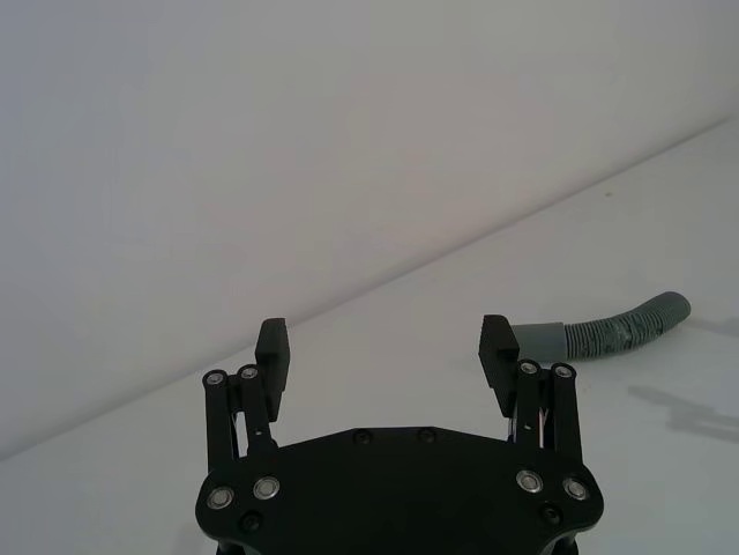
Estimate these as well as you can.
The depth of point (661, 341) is 33 cm.
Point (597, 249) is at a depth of 45 cm.
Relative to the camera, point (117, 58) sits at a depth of 30 cm.
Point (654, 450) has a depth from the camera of 26 cm.
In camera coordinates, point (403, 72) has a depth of 40 cm.
